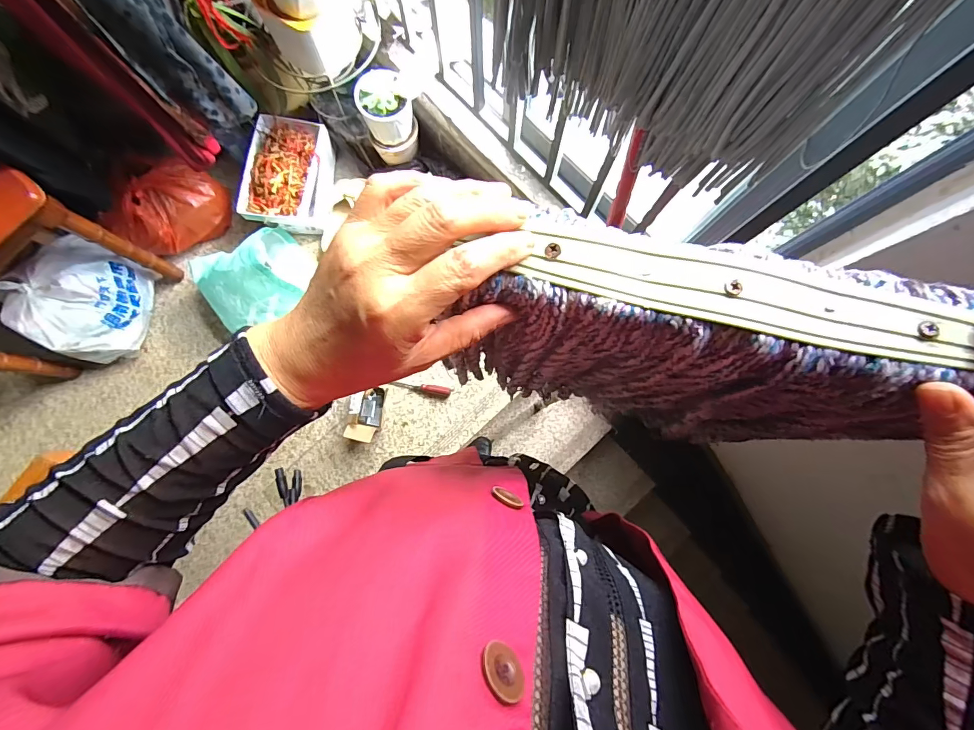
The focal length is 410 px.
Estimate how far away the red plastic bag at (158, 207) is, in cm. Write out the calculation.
Endpoints: (125, 182), (222, 235)
Physical size ≈ 29.3 cm
Apparent size = √((222 - 125)² + (235 - 182)²) = 111 px
Distance = focal length · physical size / apparent size = 410 · 29.3 / 111 = 108.2 cm
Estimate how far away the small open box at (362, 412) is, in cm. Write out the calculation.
Endpoints: (371, 388), (359, 443)
Physical size ≈ 14.9 cm
Apparent size = √((371 - 359)² + (443 - 388)²) = 56 px
Distance = focal length · physical size / apparent size = 410 · 14.9 / 56 = 109.1 cm
